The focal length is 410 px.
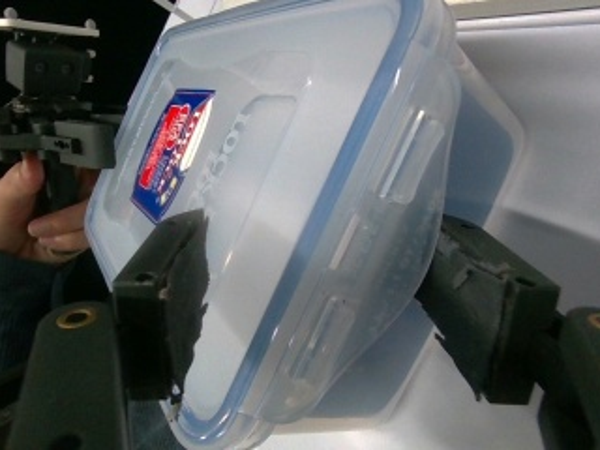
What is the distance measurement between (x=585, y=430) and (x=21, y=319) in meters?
0.348

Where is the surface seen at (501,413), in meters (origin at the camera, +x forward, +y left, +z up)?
(0.113, -0.054, -0.051)

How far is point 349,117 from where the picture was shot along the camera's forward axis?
90 mm

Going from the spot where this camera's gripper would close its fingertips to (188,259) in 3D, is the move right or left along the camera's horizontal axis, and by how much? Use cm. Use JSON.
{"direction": "left", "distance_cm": 2.4}

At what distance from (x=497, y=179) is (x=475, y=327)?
6.8 centimetres

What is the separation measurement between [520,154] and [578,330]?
0.079 meters

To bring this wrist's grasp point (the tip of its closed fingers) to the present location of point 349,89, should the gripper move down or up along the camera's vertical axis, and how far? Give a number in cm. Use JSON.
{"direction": "up", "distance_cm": 3.7}

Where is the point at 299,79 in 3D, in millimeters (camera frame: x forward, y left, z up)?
(109, 0, 39)

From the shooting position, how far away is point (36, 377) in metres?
0.053

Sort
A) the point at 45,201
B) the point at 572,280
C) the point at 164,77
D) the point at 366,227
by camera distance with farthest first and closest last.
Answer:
the point at 45,201
the point at 164,77
the point at 572,280
the point at 366,227

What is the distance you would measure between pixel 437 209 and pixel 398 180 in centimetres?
1.1

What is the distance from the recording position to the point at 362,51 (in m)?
0.094

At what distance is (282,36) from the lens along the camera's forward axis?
4.87 inches

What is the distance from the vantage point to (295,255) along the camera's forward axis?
88mm

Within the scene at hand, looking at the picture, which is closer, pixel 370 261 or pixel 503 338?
pixel 503 338

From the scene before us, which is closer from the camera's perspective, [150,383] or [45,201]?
[150,383]

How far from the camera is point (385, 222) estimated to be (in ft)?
0.296

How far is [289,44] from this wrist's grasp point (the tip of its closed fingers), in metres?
0.060

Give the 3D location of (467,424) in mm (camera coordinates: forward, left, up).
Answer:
(118, -47, -56)

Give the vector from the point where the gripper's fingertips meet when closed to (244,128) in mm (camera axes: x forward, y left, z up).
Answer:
(9, 18, 35)

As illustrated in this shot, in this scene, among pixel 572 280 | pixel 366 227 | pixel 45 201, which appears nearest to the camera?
pixel 366 227

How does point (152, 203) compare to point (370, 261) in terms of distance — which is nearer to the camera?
point (370, 261)

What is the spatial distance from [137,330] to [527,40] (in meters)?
0.147

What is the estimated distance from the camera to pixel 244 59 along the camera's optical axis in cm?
13.7

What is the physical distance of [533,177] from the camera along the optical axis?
125 millimetres

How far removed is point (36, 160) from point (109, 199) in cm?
8.4

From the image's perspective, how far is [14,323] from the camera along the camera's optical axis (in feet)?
0.962
